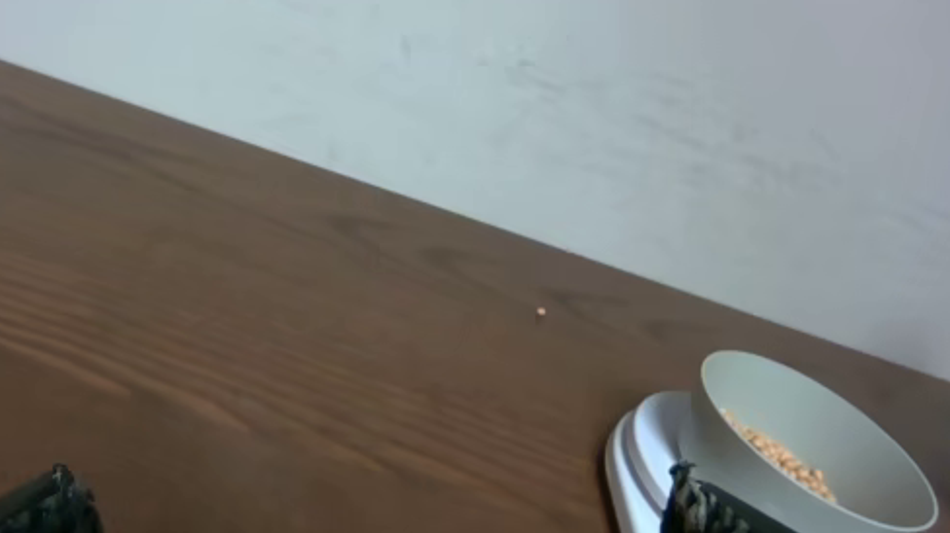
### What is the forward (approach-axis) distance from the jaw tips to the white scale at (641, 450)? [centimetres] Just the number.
19.5

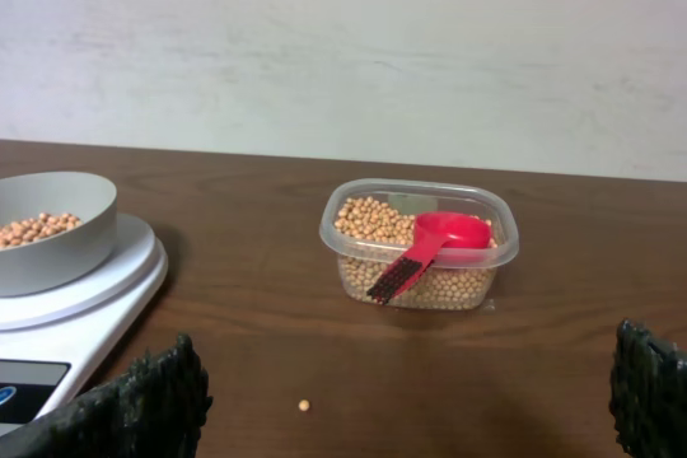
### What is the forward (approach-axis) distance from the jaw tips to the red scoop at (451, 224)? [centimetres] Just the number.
25.0

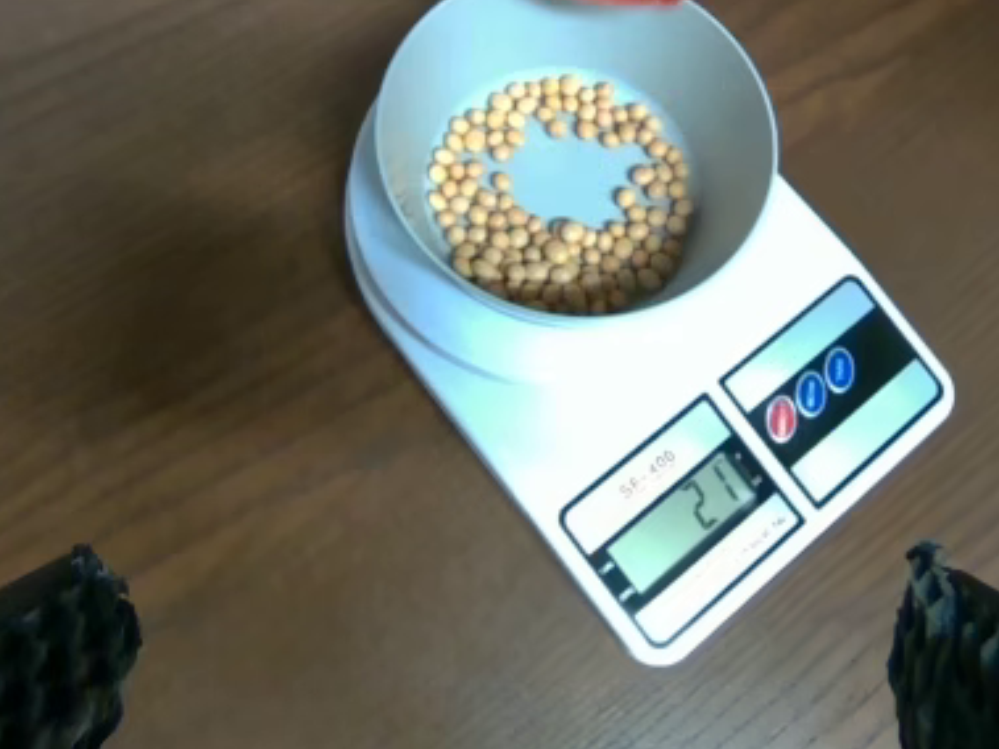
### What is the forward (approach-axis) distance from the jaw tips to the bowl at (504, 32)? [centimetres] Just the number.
22.5

